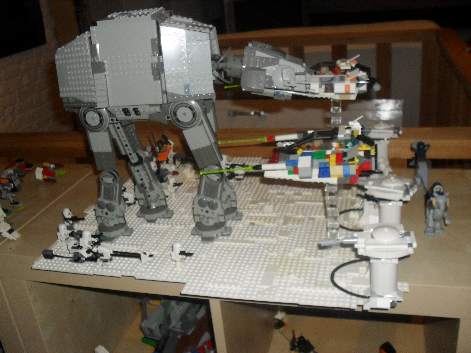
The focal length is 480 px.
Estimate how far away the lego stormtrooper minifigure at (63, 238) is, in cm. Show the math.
Edges: (61, 223), (67, 249)
Actual size ~ 4.3 cm
Size in the image = sqrt((67 - 61)**2 + (249 - 223)**2) = 27 px
Distance from the camera = focal length * actual size / size in the image = 480 * 4.3 / 27 = 76.4 cm
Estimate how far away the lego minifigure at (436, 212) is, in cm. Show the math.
Edges: (437, 182), (434, 235)
Actual size ~ 8.1 cm
Size in the image = sqrt((437 - 434)**2 + (235 - 182)**2) = 53 px
Distance from the camera = focal length * actual size / size in the image = 480 * 8.1 / 53 = 73.4 cm
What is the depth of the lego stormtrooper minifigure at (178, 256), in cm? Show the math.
Edges: (172, 245), (181, 269)
Actual size ~ 3.7 cm
Size in the image = sqrt((181 - 172)**2 + (269 - 245)**2) = 26 px
Distance from the camera = focal length * actual size / size in the image = 480 * 3.7 / 26 = 68.3 cm
